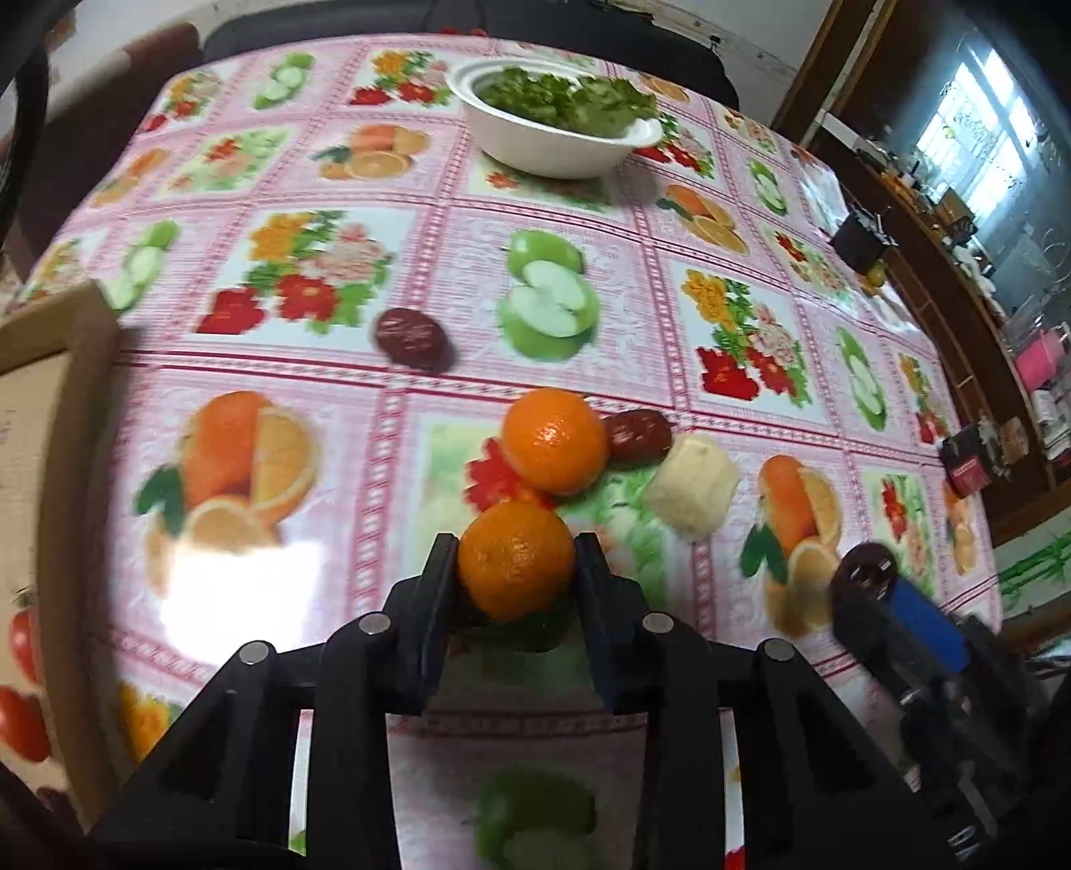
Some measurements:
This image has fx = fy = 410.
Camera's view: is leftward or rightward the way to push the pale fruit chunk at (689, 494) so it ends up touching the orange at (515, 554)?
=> leftward
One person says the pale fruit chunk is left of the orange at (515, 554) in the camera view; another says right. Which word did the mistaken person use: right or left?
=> left
